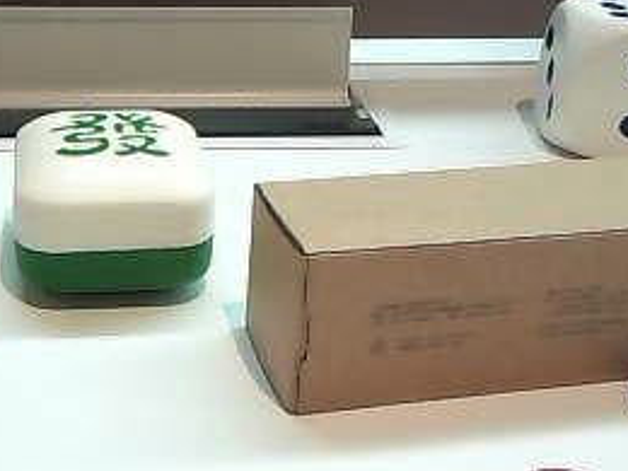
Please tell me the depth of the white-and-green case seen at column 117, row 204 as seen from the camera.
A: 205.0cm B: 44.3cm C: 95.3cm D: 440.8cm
B
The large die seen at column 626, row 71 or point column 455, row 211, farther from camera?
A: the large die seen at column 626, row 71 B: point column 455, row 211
A
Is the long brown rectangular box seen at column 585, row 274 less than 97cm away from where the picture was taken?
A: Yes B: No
A
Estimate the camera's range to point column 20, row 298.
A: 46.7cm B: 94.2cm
A
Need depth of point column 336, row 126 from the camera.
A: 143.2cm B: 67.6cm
B
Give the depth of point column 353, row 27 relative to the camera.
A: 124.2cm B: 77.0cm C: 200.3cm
B
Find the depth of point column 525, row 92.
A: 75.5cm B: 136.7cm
A
